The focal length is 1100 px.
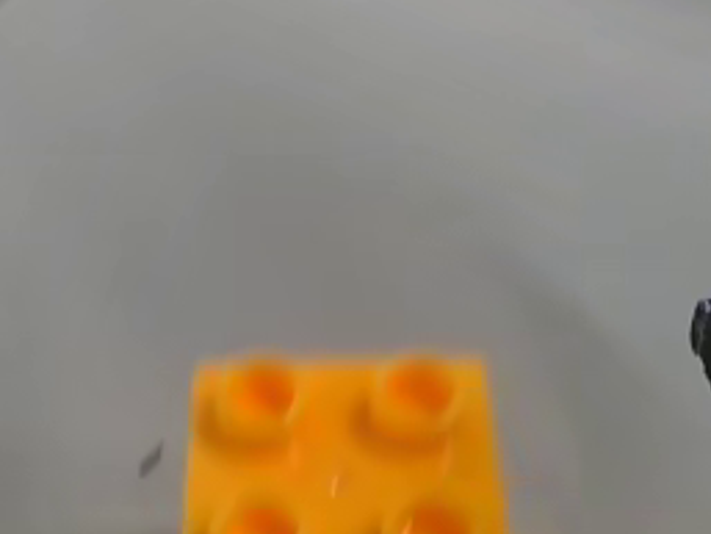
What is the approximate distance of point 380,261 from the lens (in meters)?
0.176

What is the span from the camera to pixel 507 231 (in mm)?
183

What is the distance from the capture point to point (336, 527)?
10.6 cm

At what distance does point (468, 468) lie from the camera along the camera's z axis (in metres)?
0.111

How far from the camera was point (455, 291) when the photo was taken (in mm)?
172
